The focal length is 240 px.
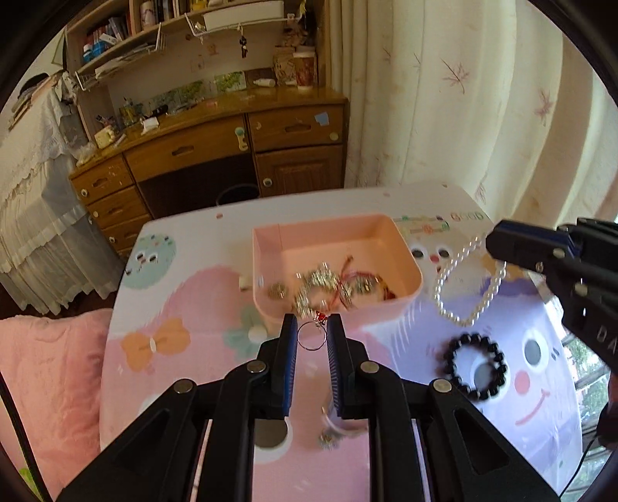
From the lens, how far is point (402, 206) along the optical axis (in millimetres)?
378

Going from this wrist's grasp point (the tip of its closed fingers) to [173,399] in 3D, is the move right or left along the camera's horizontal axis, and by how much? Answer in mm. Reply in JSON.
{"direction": "left", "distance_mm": 39}

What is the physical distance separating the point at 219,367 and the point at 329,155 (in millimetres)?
812

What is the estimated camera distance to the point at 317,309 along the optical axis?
259 millimetres

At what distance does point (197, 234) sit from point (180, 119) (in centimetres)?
63.6

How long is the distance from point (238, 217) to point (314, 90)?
2.416 feet

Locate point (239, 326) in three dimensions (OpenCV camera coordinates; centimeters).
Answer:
(-7.7, 7.3, 25.5)

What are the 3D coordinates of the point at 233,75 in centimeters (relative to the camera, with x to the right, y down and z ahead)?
(-38.1, -95.3, 89.6)

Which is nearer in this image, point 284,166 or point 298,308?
point 298,308

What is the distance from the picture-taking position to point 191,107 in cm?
77.5

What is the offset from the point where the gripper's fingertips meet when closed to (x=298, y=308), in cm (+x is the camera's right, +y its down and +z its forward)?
(-0.9, 1.6, 12.5)

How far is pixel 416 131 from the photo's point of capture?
14.56 inches

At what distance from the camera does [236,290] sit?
0.938 ft

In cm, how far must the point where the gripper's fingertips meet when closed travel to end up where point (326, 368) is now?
11.9

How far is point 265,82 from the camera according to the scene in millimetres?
897

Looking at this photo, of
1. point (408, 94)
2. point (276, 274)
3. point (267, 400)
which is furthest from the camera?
point (408, 94)

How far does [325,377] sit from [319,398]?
0.075ft

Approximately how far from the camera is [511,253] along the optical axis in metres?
0.095

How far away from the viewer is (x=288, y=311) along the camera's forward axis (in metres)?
0.261

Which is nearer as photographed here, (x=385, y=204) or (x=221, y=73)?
(x=385, y=204)

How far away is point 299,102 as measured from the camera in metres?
0.657

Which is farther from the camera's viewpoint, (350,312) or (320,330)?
(320,330)

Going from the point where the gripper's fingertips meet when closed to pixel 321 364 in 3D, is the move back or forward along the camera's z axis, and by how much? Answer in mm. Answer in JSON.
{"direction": "forward", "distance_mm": 95}

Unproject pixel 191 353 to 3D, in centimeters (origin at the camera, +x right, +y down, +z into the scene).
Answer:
(-13.2, 10.4, 23.4)

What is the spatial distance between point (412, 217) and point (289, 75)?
3.158ft

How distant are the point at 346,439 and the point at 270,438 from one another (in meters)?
0.071

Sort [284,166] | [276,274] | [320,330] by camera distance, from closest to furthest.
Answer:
[320,330] < [276,274] < [284,166]
